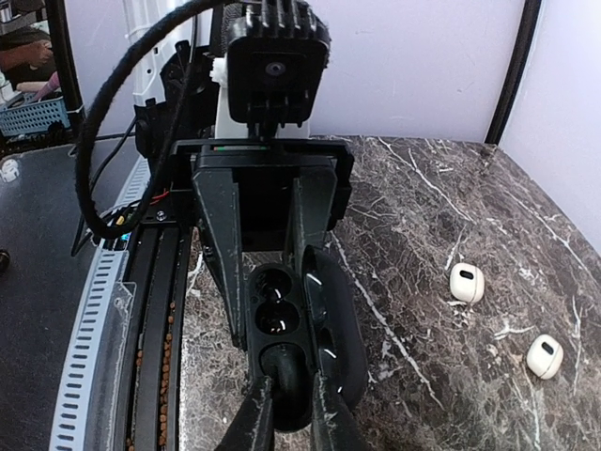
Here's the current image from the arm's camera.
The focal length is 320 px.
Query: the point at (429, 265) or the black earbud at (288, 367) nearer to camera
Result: The black earbud at (288, 367).
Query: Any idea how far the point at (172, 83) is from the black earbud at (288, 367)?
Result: 26 centimeters.
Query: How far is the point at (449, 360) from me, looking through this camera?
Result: 29 centimeters.
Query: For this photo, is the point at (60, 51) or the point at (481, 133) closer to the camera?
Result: The point at (60, 51).
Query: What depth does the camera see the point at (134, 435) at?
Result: 22 centimeters.
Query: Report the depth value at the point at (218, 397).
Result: 25 centimeters.
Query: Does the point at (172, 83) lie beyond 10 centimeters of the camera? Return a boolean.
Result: True
